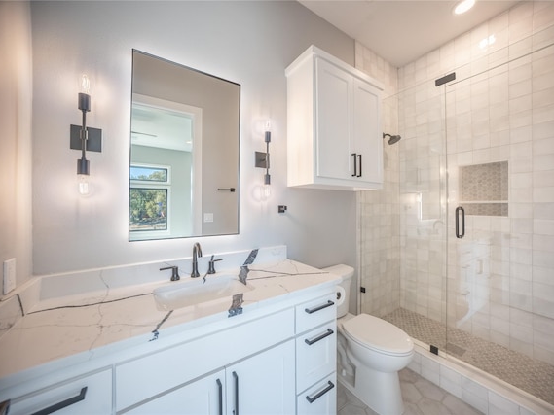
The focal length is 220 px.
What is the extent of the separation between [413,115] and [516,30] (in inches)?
35.1

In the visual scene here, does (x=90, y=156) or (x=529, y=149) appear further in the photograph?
(x=529, y=149)

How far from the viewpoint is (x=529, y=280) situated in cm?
173

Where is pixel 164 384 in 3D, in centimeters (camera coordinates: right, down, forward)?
(-36, 57, 72)

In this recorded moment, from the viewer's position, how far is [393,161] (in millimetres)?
2412

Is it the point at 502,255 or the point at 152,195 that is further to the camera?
the point at 502,255

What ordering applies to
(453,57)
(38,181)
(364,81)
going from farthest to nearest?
(453,57), (364,81), (38,181)

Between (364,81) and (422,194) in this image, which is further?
(422,194)

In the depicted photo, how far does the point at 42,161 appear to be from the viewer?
972 mm

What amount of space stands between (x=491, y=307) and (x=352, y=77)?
7.68 ft

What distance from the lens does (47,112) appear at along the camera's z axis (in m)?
0.98

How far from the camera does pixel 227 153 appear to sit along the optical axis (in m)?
1.45

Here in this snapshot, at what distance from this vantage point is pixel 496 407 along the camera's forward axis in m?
1.33

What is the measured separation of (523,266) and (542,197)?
0.58 m

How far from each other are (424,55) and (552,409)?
302 centimetres

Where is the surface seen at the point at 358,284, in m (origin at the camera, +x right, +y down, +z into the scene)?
(0.80, 0.75, 2.11)

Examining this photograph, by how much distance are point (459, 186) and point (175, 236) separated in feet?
8.40

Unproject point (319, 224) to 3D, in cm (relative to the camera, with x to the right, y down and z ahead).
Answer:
(37, 14, 185)

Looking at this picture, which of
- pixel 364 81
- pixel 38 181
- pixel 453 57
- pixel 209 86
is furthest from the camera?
pixel 453 57

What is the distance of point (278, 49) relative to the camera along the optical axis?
1660 millimetres

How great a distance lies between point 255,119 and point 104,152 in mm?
889

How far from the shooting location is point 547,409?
3.97 ft

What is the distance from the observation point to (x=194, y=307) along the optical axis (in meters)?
0.85
